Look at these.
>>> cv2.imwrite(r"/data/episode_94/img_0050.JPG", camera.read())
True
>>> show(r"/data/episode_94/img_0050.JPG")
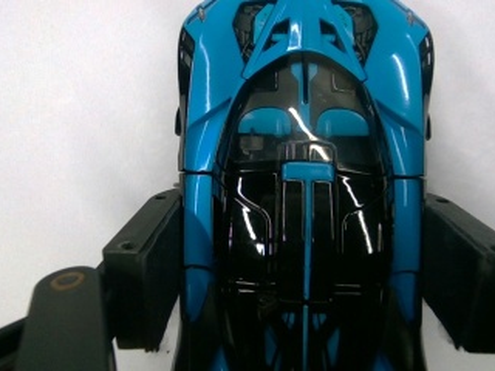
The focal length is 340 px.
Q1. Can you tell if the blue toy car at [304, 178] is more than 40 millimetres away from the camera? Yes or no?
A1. Yes

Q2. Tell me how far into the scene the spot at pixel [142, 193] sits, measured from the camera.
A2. Roughly 145 millimetres

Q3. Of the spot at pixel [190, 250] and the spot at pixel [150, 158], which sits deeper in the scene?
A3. The spot at pixel [150, 158]

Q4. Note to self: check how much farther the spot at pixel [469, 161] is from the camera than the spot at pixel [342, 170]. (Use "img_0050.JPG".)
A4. Roughly 50 millimetres

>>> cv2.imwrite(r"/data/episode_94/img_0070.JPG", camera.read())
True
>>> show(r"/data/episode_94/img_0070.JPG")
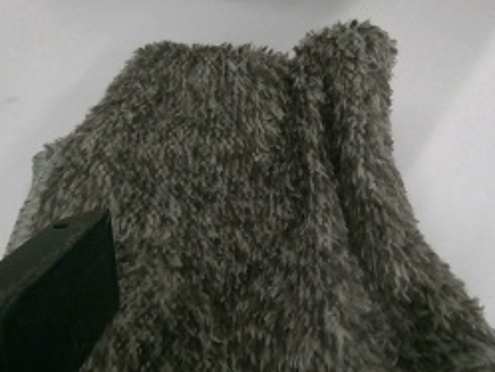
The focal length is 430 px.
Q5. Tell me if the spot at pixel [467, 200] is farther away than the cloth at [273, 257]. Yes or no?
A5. Yes

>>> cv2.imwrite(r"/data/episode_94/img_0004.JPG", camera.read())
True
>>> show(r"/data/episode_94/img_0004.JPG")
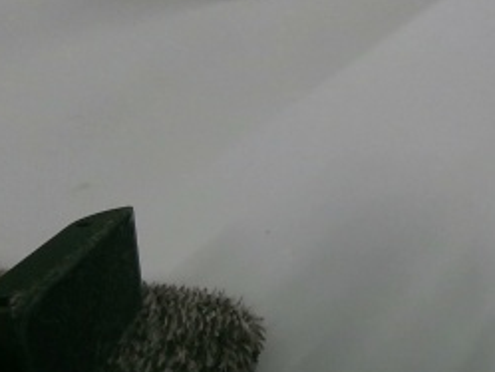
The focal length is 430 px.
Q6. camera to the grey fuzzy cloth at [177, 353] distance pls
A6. Roughly 111 millimetres

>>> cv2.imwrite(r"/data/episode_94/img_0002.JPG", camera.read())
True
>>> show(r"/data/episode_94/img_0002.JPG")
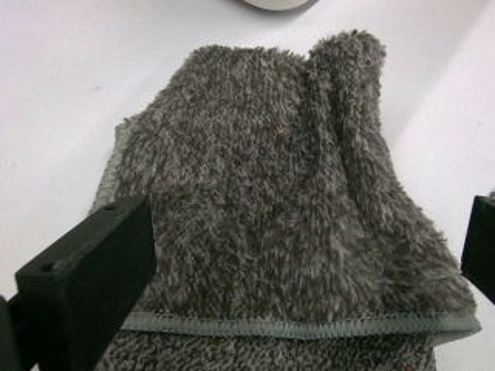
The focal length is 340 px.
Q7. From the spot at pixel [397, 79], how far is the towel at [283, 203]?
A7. Roughly 123 millimetres

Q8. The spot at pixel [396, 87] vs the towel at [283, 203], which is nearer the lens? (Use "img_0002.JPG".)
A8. The towel at [283, 203]

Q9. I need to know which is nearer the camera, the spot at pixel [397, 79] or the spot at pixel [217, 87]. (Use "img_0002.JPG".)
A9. The spot at pixel [217, 87]

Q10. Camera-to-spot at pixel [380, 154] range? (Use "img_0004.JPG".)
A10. Roughly 176 millimetres

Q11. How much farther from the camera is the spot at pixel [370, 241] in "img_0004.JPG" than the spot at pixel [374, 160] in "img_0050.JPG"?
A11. 75 millimetres

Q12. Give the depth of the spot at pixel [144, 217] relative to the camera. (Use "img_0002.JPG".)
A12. Roughly 87 millimetres

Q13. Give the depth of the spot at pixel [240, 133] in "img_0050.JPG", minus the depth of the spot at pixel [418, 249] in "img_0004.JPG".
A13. -65 millimetres

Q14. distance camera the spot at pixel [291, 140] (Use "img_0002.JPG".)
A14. Roughly 146 millimetres

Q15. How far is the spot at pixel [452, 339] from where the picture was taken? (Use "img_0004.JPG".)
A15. Roughly 128 millimetres

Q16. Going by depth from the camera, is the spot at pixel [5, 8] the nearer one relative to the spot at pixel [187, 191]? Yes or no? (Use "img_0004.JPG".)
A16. No

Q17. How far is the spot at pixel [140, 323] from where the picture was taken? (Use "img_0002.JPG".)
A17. Roughly 117 millimetres

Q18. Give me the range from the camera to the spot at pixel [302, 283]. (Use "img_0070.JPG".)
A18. Roughly 113 millimetres

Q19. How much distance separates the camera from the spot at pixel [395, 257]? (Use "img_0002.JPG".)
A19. Roughly 114 millimetres

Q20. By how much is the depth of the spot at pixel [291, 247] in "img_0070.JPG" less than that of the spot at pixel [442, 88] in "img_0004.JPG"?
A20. 70 millimetres

